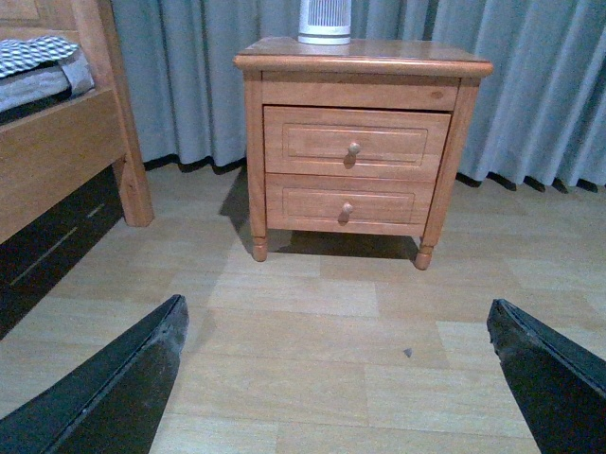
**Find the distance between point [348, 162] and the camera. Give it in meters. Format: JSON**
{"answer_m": 0.774}

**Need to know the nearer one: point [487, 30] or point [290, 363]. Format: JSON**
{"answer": "point [290, 363]"}

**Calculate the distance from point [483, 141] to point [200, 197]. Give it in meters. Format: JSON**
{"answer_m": 0.937}

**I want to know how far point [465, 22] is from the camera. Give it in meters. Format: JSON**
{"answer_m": 0.980}

